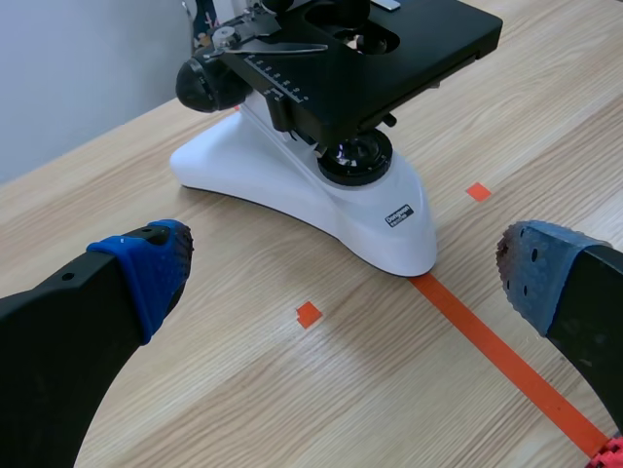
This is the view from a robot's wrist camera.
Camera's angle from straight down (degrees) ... 35 deg
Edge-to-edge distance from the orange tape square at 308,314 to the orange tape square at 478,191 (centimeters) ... 19.4 cm
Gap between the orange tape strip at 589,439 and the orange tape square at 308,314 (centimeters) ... 8.4 cm
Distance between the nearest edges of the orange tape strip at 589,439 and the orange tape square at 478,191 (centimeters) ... 10.1 cm
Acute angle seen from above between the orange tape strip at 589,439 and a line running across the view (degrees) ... 54 deg
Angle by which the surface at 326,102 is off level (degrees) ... 3 deg
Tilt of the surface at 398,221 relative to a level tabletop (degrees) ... 23 deg
